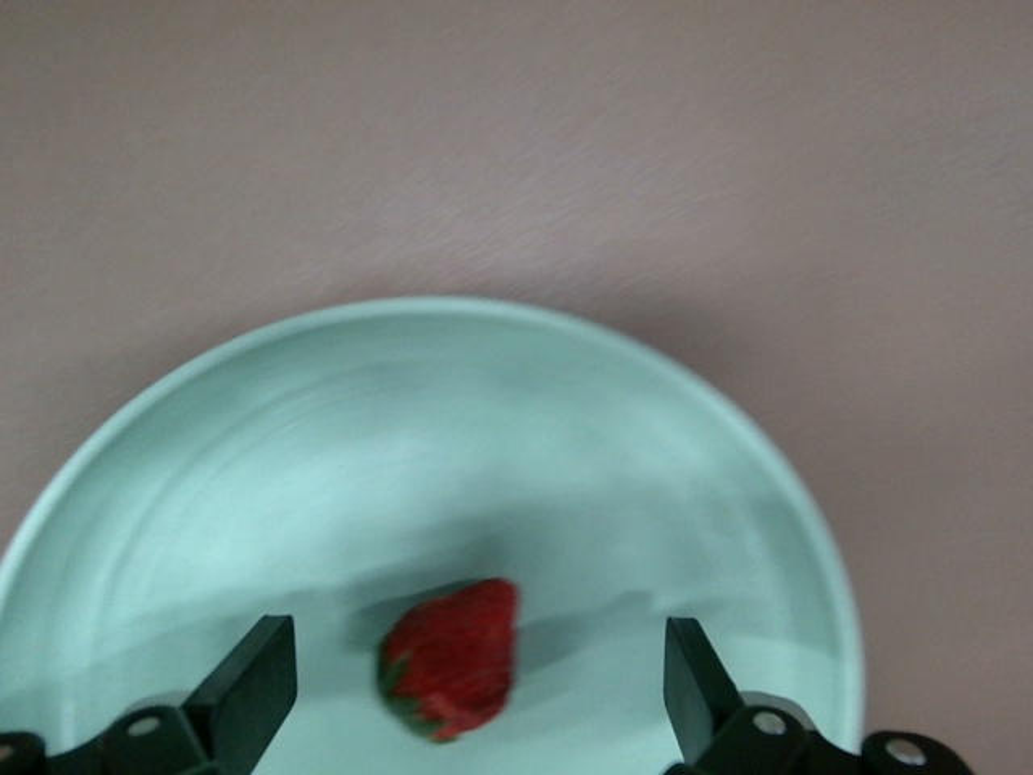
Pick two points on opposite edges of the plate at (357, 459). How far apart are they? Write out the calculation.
Actual size ≈ 17.7 cm
Edge pixels: (16, 536), (828, 536)
Apparent size = 828 - 16 = 812 px
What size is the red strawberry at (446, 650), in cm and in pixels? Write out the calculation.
Actual size ≈ 3.3 cm
Edge pixels: (442, 742), (449, 595)
Apparent size = sqrt((449 - 442)^2 + (742 - 595)^2) = 147 px
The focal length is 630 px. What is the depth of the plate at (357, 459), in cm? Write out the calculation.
Distance = focal length * actual size / apparent size = 630 * 17.7 / 812 = 13.7 cm
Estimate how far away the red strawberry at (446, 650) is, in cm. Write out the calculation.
Distance = focal length * actual size / apparent size = 630 * 3.3 / 147 = 14.1 cm
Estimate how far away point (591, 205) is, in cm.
15.3
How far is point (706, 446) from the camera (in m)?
0.145
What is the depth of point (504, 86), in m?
0.148
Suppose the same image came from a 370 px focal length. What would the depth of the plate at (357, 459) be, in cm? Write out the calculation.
Distance = focal length * actual size / apparent size = 370 * 17.7 / 812 = 8.1 cm
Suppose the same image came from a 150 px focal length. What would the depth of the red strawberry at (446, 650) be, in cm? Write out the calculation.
Distance = focal length * actual size / apparent size = 150 * 3.3 / 147 = 3.4 cm
